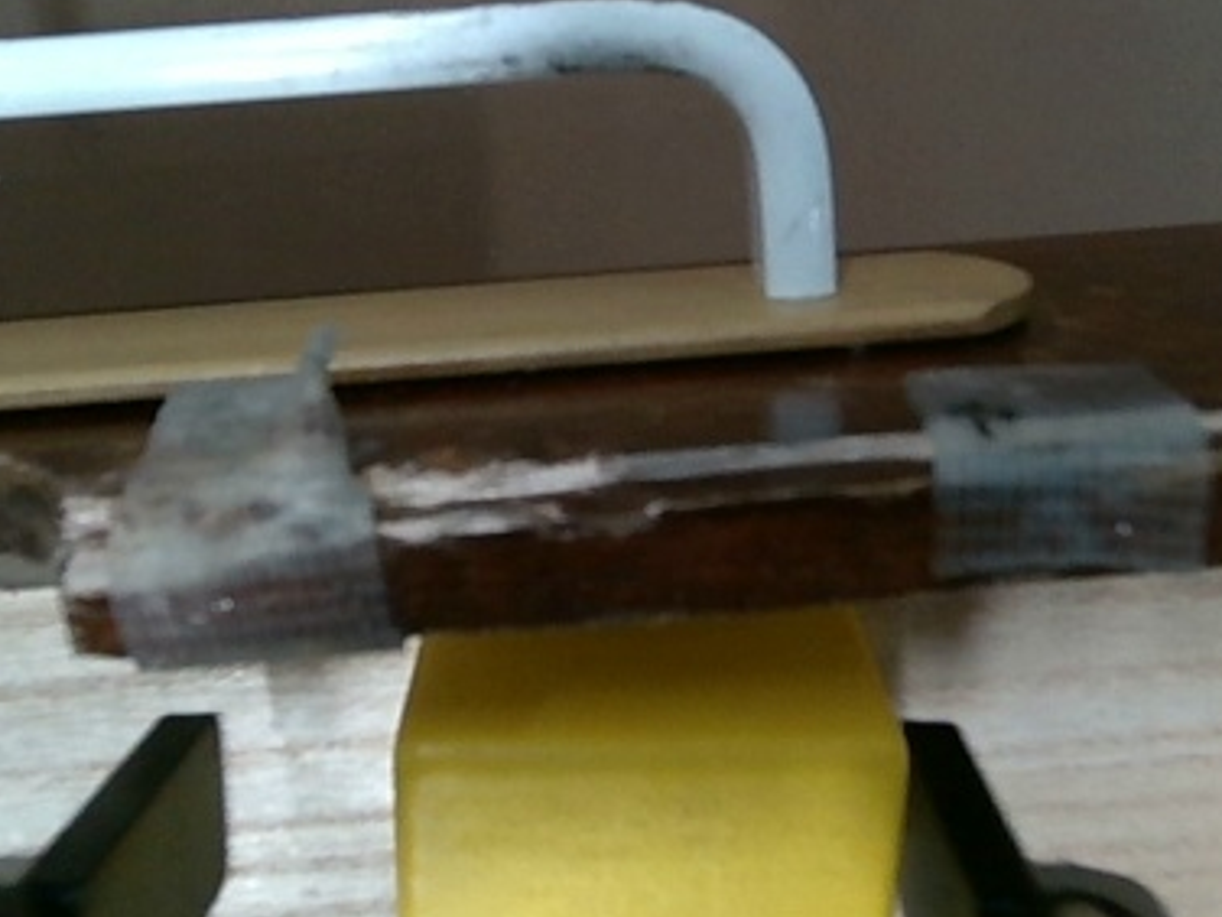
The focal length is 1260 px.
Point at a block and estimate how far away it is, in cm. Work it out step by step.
Position in the image: (641, 811)
Opposite edges: (398, 843), (898, 843)
Span in pixels = 898 - 398 = 500 px
Actual span ~ 4.9 cm
Depth = focal length * actual span / span in pixels = 1260 * 4.9 / 500 = 12.3 cm
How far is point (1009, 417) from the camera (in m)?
0.096
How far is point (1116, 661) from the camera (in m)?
0.174
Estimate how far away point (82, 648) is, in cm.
9.4
